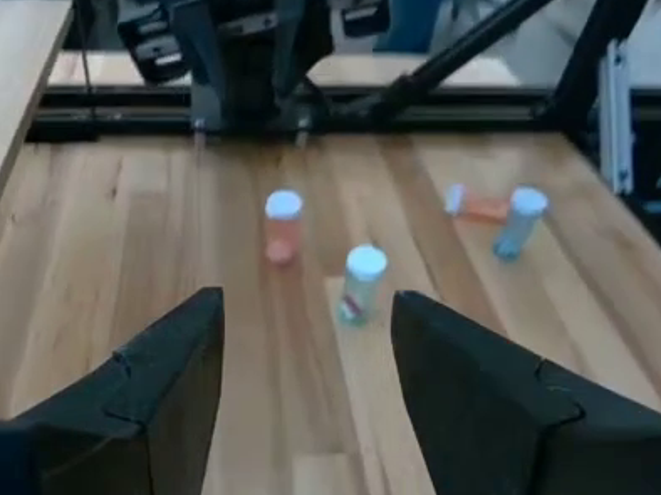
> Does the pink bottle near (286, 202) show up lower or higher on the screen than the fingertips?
Higher.
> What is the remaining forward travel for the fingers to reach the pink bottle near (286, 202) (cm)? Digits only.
29.8
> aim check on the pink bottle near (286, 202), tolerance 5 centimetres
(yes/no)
No.
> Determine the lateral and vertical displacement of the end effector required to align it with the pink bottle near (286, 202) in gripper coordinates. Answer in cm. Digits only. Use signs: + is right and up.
(0.2, -7.2)
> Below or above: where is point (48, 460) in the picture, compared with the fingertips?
Below.
